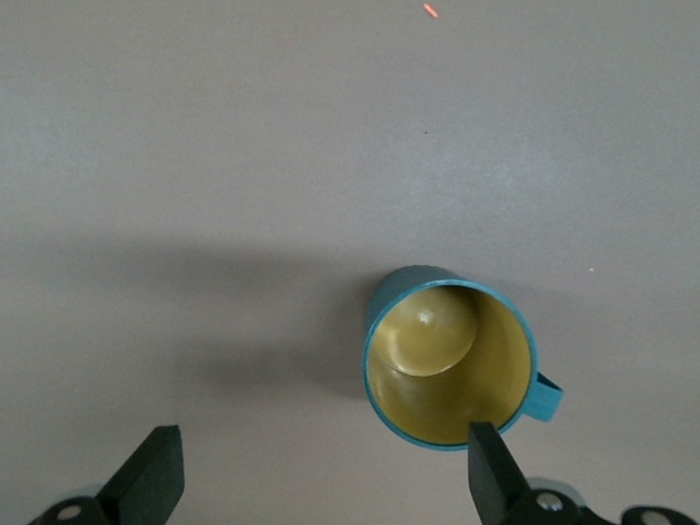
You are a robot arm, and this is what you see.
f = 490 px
Q: What side-to-side motion aligns the claw with the cup at (x=450, y=358)? In centimeters, please. No need to be exact. Don't use digits.
A: right seven centimetres
Q: Along the approach vector, what's the offset from the TCP to the cup at (x=450, y=358)? In centimeters, please. No need to be exact. Don't use digits.
A: fourteen centimetres
